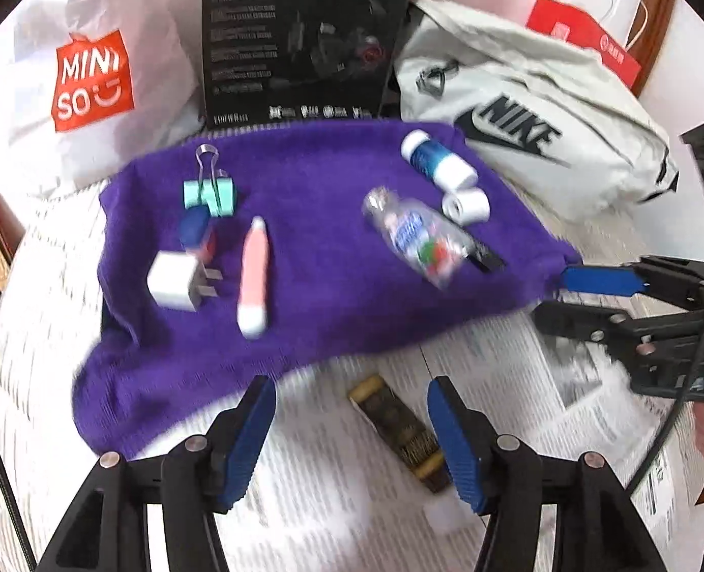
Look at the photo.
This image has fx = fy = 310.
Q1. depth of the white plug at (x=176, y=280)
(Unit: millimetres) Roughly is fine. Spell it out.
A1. one hundred sixty-one millimetres

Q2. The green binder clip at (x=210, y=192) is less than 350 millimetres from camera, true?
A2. yes

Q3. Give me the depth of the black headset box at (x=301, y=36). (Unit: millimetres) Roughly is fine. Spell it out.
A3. two hundred forty-four millimetres

